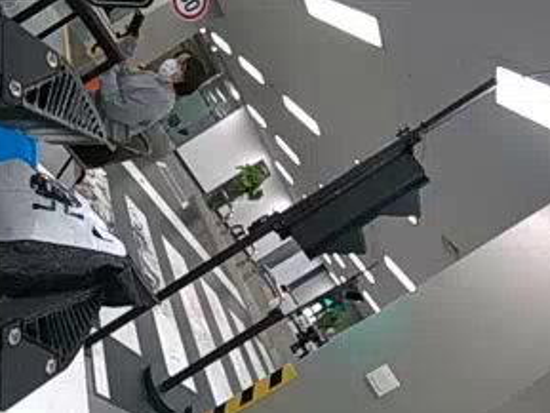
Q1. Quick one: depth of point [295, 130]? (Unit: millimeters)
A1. About 6914 mm from the camera.

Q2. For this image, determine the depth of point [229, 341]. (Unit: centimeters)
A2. The camera is 252.2 cm from point [229, 341].

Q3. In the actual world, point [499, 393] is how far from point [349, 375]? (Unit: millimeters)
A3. Roughly 674 mm.

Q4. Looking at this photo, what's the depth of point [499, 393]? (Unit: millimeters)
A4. I'd say 1908 mm.

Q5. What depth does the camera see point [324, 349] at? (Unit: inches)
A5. I'd say 91.7 in.

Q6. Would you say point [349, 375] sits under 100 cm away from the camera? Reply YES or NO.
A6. NO.

